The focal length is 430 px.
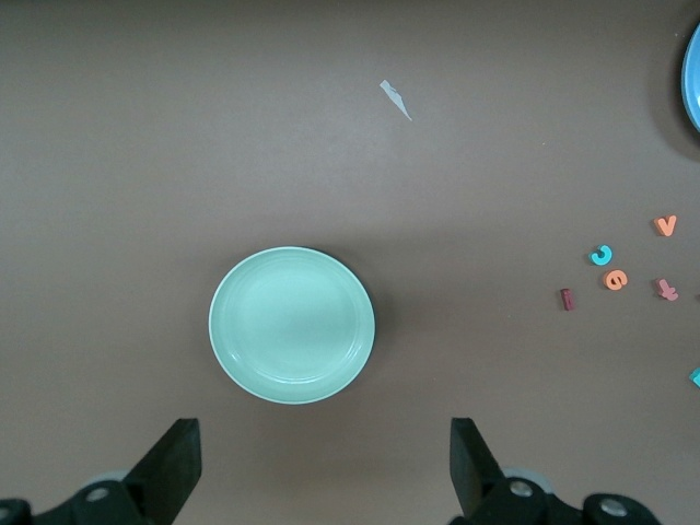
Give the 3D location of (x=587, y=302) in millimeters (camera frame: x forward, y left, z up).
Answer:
(535, -298, -45)

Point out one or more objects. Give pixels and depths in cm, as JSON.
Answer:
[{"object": "green plate", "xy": [291, 324], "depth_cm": 52.4}]

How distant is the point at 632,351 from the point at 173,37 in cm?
67.7

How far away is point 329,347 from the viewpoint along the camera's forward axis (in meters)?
0.529

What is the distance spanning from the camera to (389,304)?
1.737ft

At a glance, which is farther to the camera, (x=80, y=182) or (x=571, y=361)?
(x=571, y=361)

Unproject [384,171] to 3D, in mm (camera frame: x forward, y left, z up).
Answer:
(499, -36, 113)

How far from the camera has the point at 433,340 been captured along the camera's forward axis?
539 millimetres

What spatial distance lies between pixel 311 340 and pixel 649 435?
1.570ft

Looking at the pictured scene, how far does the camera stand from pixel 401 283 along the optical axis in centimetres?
52.5

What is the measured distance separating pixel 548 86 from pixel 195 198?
1.414ft

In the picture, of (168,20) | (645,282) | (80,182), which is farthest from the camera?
(645,282)

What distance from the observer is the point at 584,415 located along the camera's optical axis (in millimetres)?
564

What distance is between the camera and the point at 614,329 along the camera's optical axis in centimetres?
54.3

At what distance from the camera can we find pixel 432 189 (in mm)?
504

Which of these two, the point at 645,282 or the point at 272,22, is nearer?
the point at 272,22

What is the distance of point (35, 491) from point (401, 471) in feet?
1.615

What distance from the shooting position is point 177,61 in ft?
1.542
